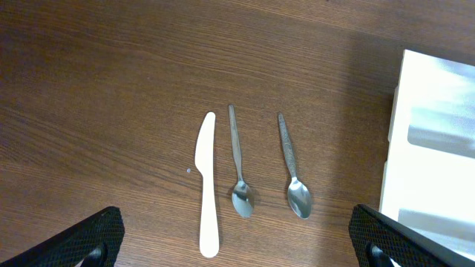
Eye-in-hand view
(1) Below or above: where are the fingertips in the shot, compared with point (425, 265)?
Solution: In the shot, the fingertips are above point (425, 265).
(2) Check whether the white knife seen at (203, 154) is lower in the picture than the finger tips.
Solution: Nope.
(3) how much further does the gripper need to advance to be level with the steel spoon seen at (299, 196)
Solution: 16.3 cm ahead.
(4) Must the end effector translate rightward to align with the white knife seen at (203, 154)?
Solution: nope
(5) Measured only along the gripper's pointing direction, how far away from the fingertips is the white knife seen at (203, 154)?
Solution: 19.1 cm from the fingertips.
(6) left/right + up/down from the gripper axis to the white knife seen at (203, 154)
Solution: You'd move 4.3 cm left and 8.5 cm down.
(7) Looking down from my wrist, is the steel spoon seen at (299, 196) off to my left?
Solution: nope
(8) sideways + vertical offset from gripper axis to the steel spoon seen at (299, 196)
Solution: You'd move 7.6 cm right and 12.7 cm down.
